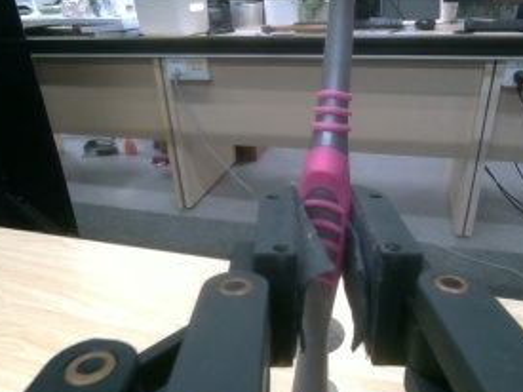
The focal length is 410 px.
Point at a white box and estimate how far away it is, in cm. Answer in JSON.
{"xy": [172, 12], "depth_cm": 145.3}
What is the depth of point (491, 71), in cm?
131.0
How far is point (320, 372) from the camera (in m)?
0.096
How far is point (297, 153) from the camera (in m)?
2.445
